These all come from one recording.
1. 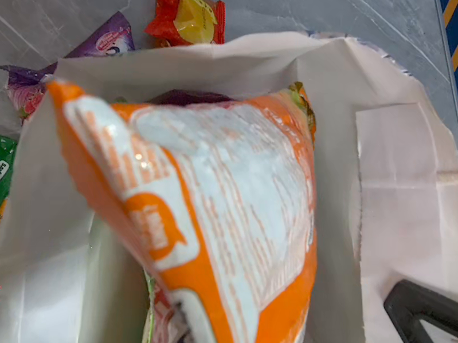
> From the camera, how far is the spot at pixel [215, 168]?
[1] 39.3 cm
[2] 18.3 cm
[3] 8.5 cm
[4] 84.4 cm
3
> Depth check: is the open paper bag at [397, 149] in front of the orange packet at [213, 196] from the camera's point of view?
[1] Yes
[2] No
2
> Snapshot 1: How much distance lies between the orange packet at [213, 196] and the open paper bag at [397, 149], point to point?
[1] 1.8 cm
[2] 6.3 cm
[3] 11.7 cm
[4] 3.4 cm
3
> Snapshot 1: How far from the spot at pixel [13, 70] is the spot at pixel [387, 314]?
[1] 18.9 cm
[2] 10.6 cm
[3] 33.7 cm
3
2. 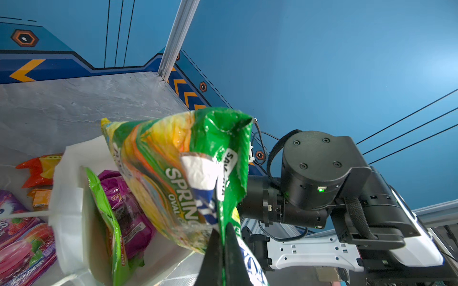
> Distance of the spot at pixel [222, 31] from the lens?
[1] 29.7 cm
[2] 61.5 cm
2
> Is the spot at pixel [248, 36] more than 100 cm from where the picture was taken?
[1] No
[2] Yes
1
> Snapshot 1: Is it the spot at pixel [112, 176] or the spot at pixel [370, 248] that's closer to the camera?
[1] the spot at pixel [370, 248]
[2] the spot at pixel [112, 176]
2
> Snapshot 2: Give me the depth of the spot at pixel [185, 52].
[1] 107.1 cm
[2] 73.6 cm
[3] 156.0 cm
2
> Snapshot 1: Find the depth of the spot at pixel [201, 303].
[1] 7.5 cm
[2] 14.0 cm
1
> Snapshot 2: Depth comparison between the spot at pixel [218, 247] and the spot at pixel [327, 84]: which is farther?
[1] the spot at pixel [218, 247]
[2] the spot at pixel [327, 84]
2
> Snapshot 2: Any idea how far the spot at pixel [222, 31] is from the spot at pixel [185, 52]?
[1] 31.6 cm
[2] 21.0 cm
2
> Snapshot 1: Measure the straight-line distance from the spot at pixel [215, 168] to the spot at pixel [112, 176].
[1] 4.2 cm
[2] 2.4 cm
2
